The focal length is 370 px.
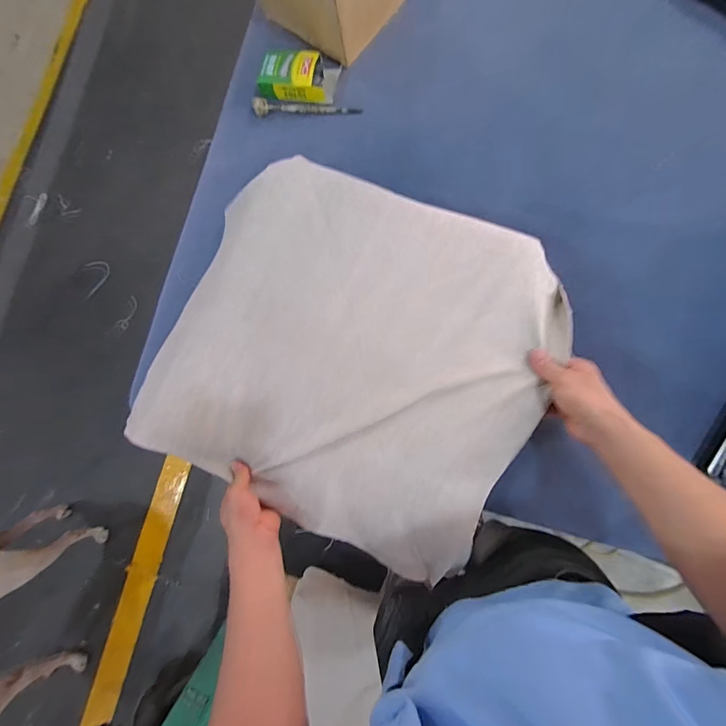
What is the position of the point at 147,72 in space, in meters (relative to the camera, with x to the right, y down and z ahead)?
(-0.885, -1.193, 1.540)

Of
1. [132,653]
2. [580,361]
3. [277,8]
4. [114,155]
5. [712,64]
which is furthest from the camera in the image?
[114,155]

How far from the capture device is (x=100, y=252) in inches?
64.93

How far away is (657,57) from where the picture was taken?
62.6 centimetres

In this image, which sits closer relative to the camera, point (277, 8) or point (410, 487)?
point (410, 487)

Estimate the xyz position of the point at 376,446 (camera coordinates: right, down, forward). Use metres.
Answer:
(0.021, 0.120, 0.530)

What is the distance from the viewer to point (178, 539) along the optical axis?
1.40 meters

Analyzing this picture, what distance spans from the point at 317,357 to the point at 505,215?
0.40 m

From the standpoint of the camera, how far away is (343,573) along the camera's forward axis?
1270 mm

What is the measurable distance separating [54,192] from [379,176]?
1797 mm

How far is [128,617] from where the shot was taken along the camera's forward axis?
1376mm

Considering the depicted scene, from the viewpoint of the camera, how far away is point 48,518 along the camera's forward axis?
1.40 meters

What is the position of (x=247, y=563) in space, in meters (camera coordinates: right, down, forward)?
(-0.147, 0.257, 0.471)

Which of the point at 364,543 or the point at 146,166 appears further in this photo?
the point at 146,166

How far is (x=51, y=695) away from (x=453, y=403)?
196.2cm

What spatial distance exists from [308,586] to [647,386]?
107.2cm

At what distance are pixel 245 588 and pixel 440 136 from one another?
77.7cm

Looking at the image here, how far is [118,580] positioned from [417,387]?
162.2 cm

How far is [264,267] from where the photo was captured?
59.4cm

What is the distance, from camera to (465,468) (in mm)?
515

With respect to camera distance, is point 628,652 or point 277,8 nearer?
point 628,652

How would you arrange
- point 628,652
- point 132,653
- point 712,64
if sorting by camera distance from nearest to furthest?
point 628,652 < point 712,64 < point 132,653

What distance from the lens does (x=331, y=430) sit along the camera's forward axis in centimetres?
53.8
